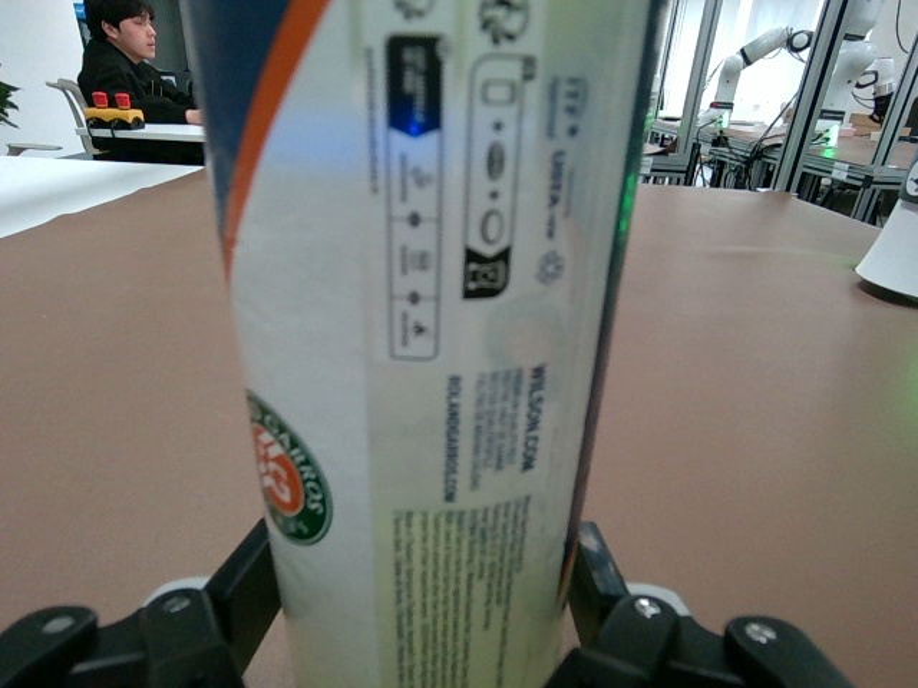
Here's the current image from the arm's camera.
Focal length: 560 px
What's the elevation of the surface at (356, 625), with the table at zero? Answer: 3.4 in
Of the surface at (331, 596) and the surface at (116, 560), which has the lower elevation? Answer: the surface at (116, 560)
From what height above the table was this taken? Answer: 7.1 in
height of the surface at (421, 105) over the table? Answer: 7.0 in
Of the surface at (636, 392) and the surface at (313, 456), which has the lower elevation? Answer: the surface at (636, 392)
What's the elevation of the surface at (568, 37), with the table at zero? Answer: 7.3 in
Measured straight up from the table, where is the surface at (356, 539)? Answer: 4.3 in
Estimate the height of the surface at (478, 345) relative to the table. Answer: 5.8 in
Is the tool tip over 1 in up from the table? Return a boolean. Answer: true
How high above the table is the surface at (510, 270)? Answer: 6.2 in
